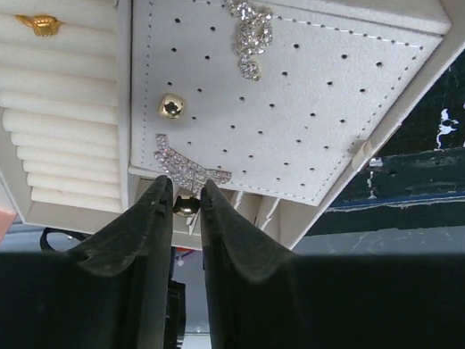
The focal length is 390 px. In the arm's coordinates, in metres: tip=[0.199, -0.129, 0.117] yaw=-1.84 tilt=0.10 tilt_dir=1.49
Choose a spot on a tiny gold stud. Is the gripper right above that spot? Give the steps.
Tiny gold stud: at (173, 103)
Going straight down, the gripper lands at: (192, 129)
Error right in the picture ≈ -0.007 m
Error up in the picture ≈ 0.016 m
Picture right, in the arm's axes = (cos(yaw), sin(yaw)) = (cos(-1.84), sin(-1.84)) = (-0.266, -0.964)
Picture up, in the arm's axes = (-sin(yaw), cos(yaw)) = (0.964, -0.266)
Move = error right × picture right + error up × picture up = -0.007 × (-0.266, -0.964) + 0.016 × (0.964, -0.266) = (0.017, 0.002) m
Goal = tip + move = (0.199, -0.129) + (0.017, 0.002) = (0.216, -0.127) m
Distance to move = √(0.017² + 0.002²) = 0.017 m
Lined up (within 0.02 m)? 0.017 < 0.02, so yes
